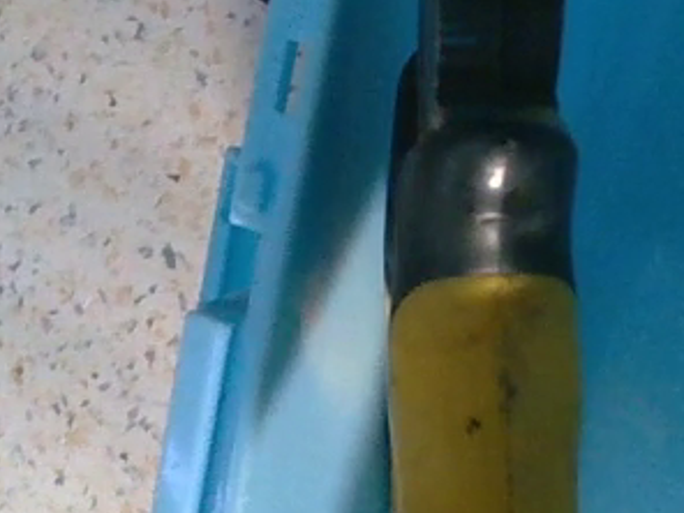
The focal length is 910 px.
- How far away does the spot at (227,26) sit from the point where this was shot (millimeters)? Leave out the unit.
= 176
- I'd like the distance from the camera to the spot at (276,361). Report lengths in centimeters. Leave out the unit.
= 9.3
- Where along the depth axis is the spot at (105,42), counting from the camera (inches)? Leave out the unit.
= 7.5
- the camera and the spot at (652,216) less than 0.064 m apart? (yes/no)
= no
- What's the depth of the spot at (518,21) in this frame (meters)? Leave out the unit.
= 0.065
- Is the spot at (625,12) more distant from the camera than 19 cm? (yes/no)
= no
